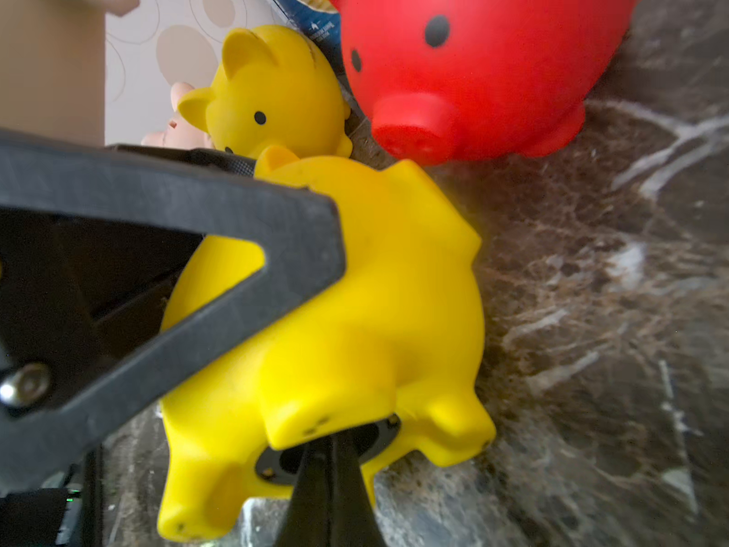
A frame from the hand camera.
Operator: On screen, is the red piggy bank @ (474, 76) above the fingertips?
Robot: yes
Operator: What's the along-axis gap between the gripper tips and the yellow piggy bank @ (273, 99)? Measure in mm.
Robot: 153 mm
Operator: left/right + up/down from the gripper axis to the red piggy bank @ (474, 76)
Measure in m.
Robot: right by 0.045 m and up by 0.096 m
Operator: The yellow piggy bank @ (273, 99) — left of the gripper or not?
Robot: yes
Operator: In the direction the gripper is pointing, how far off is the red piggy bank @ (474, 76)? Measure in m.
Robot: 0.049 m
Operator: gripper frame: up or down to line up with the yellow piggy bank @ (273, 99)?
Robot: up
